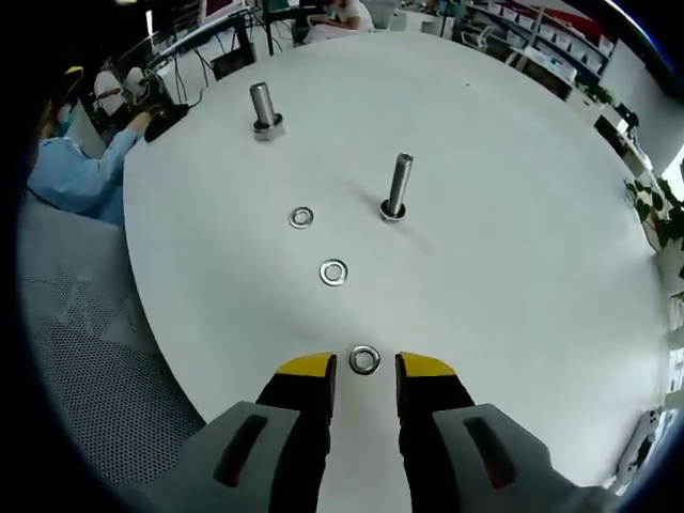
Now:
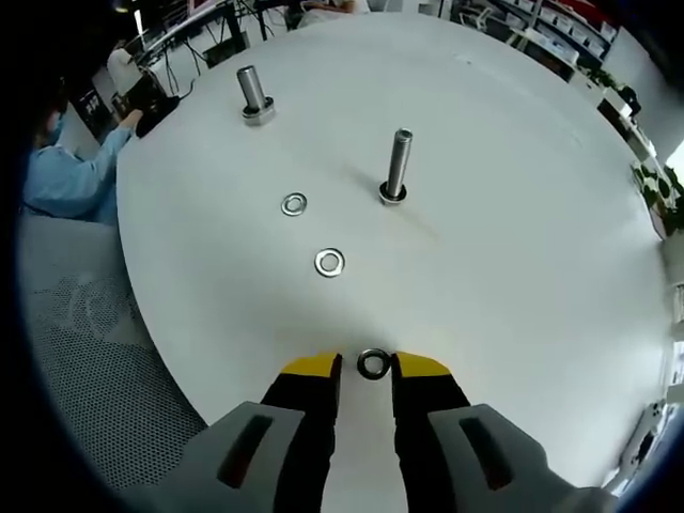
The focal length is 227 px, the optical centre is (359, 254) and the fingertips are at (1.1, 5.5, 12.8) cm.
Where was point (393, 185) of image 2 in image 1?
[394, 203]
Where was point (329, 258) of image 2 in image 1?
[333, 268]
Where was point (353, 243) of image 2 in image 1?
[356, 255]
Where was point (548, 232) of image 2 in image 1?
[539, 247]
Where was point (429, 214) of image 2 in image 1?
[427, 229]
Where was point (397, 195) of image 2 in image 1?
[396, 212]
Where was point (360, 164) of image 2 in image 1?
[363, 182]
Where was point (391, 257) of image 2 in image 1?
[391, 268]
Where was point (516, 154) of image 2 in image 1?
[511, 173]
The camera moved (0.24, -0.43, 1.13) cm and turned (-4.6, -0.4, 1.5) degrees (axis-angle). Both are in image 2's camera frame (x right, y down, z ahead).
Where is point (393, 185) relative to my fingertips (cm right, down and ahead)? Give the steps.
In image 1: (394, 203)
Lens distortion: small
Without the rotation = (394, 203) rotated by (4.6, 0.4, -1.5) degrees = (395, 182)
Parallax in y = 182 - 185 = -3 px, too small to triangulate
Depth by eye ≈ 13.9 cm
Right of the camera ≈ 2.2 cm
Down from the camera ≈ -4.4 cm
Offset = (right, down, depth) - fingertips = (2.2, -4.4, 13.9) - (1.1, 5.5, 12.8) = (1.1, -9.9, 1.1) cm
Between the fingers? no
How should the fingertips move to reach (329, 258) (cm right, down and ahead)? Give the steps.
In image 1: (333, 268)
Lens distortion: small
Without the rotation = (333, 268) rotated by (4.6, 0.4, -1.5) degrees = (335, 250)
Parallax in y = 250 - 258 = -8 px, too small to triangulate
Depth by eye ≈ 14.2 cm
Right of the camera = (x - centre x) × depth / focal length = (329 - 359) × 14.2 / 227 = -1.9 cm
Down from the camera = (y - centre y) × depth / focal length = (258 - 254) × 14.2 / 227 = 0.3 cm
Offset = (right, down, depth) - fingertips = (-1.9, 0.3, 14.2) - (1.1, 5.5, 12.8) = (-3.0, -5.2, 1.4) cm
Between the fingers? no
